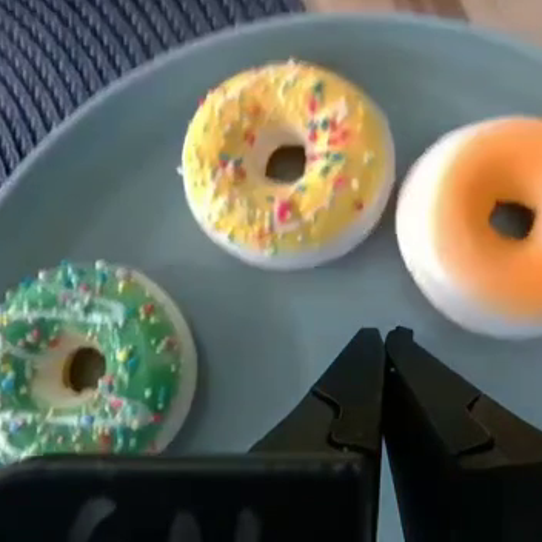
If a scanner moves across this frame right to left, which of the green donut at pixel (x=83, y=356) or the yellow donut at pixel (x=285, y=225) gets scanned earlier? the yellow donut
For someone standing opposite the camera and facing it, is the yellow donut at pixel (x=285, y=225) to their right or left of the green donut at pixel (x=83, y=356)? left
